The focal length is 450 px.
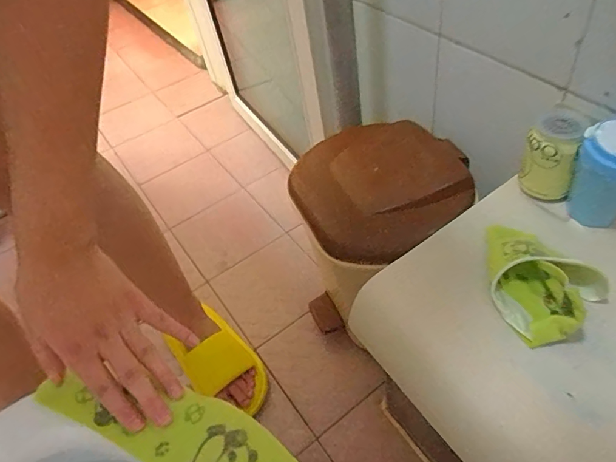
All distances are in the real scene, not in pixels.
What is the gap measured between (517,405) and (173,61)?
1.59m

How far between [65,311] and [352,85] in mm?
520

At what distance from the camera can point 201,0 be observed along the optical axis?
123.7cm

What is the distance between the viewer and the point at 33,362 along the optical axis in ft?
2.08

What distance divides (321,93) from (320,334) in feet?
1.42

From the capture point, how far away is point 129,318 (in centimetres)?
39.9

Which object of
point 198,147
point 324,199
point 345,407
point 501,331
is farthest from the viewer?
point 198,147

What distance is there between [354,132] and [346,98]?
0.182 feet

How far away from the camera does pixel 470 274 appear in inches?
17.98

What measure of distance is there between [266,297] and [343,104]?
423 mm

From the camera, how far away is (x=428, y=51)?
2.174 feet

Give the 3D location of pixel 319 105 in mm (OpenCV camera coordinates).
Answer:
(22, -225, 802)

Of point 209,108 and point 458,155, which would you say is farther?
point 209,108

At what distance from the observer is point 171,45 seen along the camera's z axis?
1.68 meters

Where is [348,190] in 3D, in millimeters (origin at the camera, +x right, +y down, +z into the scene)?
(58, -58, 633)

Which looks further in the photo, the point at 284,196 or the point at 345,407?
the point at 284,196

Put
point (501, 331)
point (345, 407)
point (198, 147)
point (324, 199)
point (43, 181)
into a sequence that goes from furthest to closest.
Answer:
1. point (198, 147)
2. point (345, 407)
3. point (324, 199)
4. point (501, 331)
5. point (43, 181)

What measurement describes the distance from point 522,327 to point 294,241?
65.8 centimetres

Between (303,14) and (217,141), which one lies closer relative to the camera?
(303,14)

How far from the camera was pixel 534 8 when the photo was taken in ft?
1.60

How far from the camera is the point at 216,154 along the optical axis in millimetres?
1297

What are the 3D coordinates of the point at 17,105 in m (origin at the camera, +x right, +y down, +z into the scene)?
(-0.196, -0.085, 0.326)

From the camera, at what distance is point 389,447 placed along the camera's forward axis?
0.72 metres
